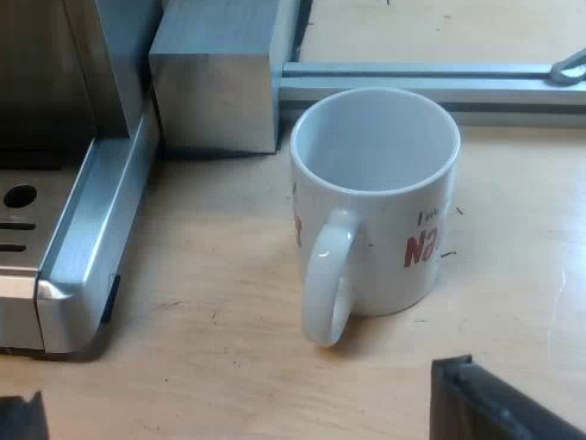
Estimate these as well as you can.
Give the true size of the white mug located at (374, 200) along its longest axis. Give it in inches.

4.8 in.

Does a 4 in opening suffice to grasp the white mug located at (374, 200) across its width? (Y/N)

Y.

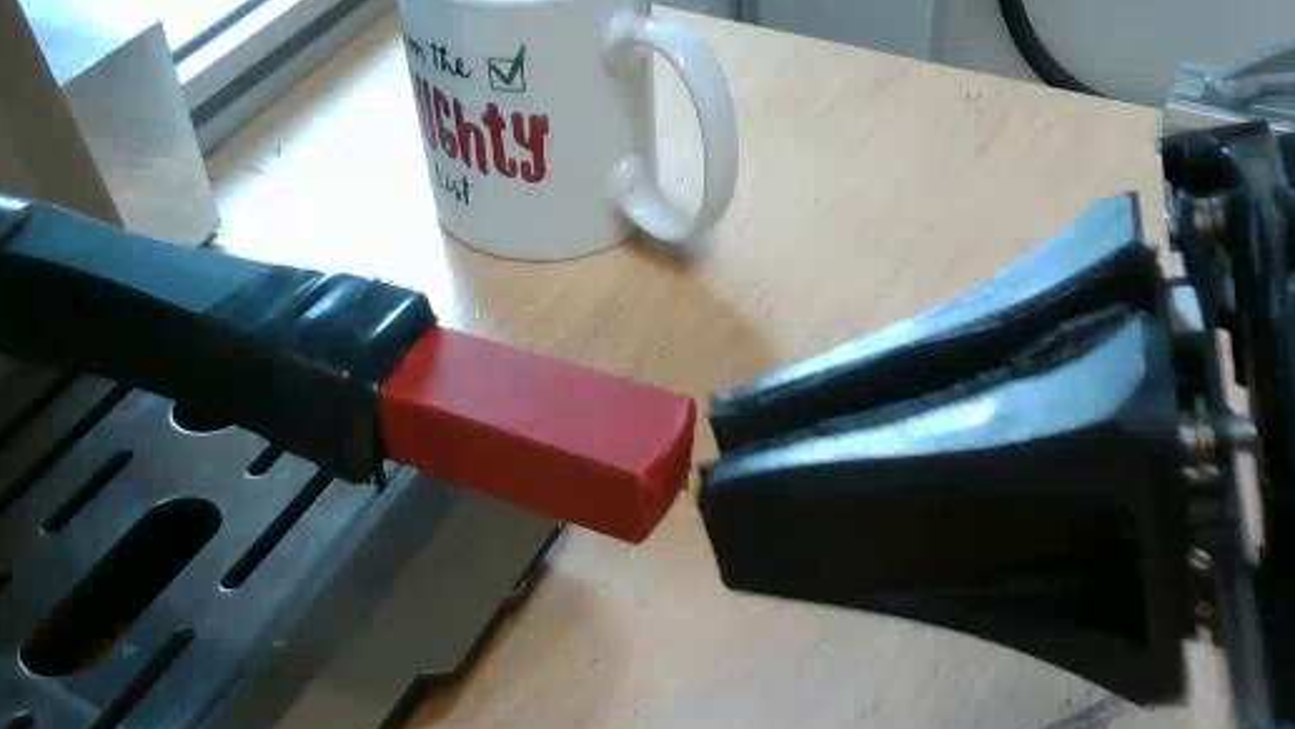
Give the true size of the red block located at (534, 429) along its longest axis. Give it in inches.

1.9 in.

Does a 1.5 in opening suffice to grasp the red block located at (534, 429) across its width? (Y/N)

Y.

